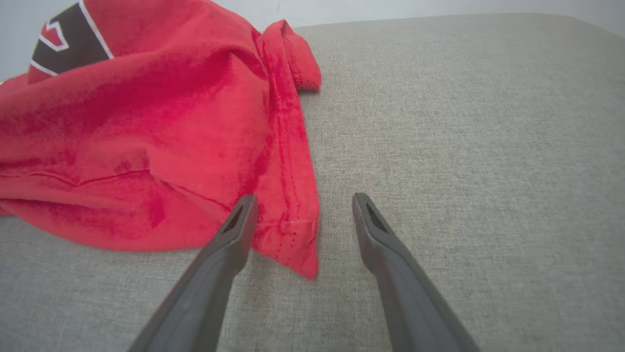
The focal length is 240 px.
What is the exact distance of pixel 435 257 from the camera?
0.347 feet

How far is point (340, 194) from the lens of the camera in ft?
0.421

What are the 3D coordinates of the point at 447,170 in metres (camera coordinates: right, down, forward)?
(0.073, -0.013, 0.130)

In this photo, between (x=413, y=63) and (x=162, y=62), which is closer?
(x=162, y=62)

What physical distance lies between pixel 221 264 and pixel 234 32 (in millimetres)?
153

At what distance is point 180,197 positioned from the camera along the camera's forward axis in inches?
5.22

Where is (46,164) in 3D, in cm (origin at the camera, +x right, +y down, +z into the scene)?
(-16.9, -1.9, 14.2)

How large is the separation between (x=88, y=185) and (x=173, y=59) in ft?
0.299

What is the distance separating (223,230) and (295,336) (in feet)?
0.173

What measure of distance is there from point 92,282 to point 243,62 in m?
0.152

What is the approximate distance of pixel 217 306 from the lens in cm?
6.9

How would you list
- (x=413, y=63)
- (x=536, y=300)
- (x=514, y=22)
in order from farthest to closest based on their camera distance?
1. (x=514, y=22)
2. (x=413, y=63)
3. (x=536, y=300)

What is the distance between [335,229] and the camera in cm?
11.8

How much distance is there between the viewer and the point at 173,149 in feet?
0.456

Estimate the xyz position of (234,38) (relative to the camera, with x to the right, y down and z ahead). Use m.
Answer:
(-0.051, -0.101, 0.152)

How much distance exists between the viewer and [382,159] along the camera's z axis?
0.453 ft

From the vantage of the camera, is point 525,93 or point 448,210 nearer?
point 448,210

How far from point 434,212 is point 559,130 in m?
0.104

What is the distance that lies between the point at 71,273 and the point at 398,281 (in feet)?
0.541

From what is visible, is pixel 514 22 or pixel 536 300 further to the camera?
pixel 514 22

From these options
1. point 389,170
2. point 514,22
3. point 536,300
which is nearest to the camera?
point 536,300

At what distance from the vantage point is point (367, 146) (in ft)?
0.475

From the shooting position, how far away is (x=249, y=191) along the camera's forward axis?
0.126 m
